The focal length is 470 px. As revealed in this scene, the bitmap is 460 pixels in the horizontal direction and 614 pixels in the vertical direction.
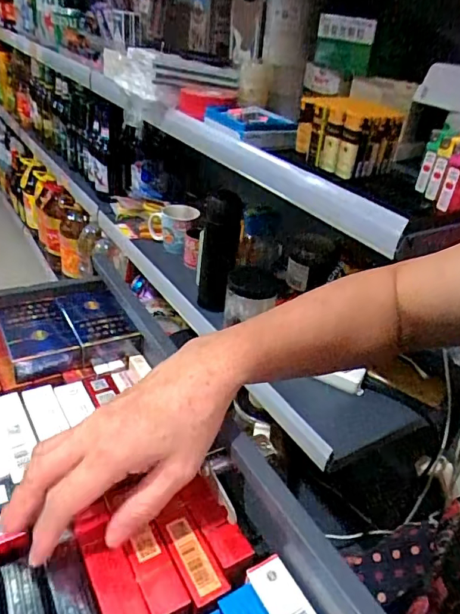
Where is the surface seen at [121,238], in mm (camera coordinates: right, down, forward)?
(-256, -163, 1121)

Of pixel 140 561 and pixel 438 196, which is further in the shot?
pixel 438 196

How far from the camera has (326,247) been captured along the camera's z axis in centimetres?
88.8

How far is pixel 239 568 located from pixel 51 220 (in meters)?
1.592

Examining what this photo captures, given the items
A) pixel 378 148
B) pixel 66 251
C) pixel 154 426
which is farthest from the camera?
pixel 66 251

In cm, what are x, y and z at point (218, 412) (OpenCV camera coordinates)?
(-0.7, 6.3, 28.2)

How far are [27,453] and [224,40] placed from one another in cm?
98.5

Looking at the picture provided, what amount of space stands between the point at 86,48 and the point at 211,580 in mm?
1164

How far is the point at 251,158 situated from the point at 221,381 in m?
0.423

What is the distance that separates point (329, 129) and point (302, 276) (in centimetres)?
39.2

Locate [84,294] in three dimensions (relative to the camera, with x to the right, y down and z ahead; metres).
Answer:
(-0.144, -0.012, 0.469)

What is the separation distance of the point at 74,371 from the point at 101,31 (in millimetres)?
1025

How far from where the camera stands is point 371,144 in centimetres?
53.8

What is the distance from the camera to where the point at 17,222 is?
2164mm

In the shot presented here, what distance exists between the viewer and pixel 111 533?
270mm

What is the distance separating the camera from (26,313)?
0.436 metres

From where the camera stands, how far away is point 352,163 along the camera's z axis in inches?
21.15

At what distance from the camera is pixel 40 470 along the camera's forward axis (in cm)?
26.4

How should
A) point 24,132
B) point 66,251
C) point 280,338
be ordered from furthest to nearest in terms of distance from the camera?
point 24,132 → point 66,251 → point 280,338

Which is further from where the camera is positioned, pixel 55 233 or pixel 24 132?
pixel 24 132

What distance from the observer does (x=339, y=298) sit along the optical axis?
0.366m

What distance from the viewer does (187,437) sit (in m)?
0.270

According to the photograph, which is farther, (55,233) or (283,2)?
(55,233)
